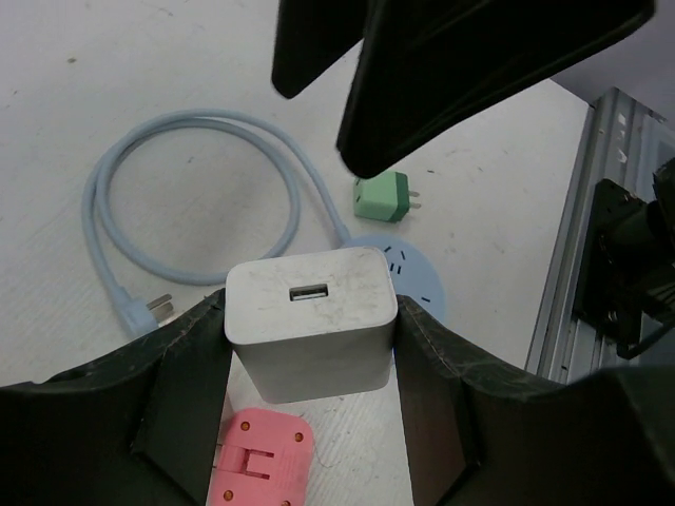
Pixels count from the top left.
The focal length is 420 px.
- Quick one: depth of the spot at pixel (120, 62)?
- 37.6cm.
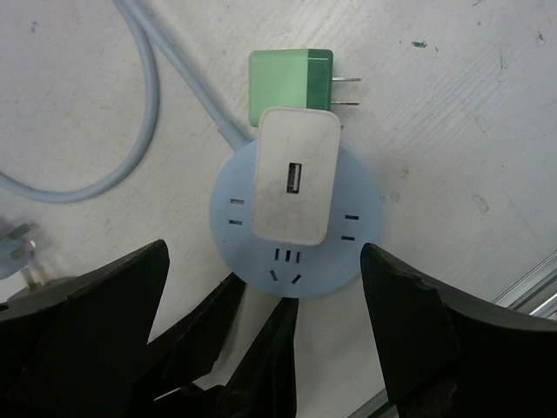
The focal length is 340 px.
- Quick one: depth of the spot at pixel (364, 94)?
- 20.1cm.
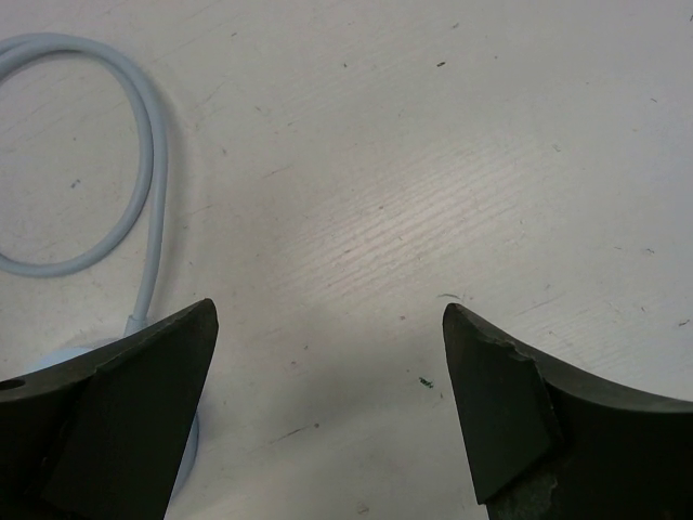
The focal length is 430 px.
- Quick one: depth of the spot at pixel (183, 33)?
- 24.8cm.
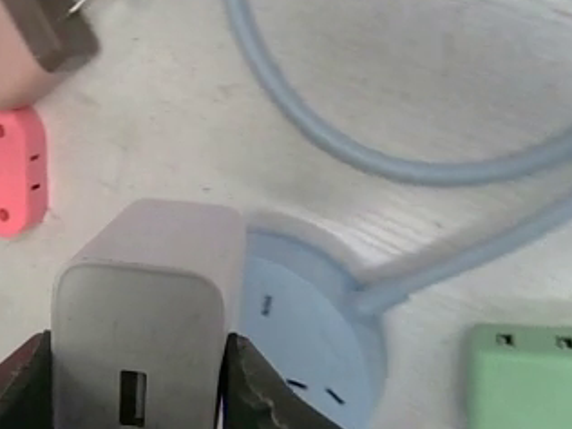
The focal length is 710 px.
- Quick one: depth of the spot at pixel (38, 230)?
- 30.7cm.
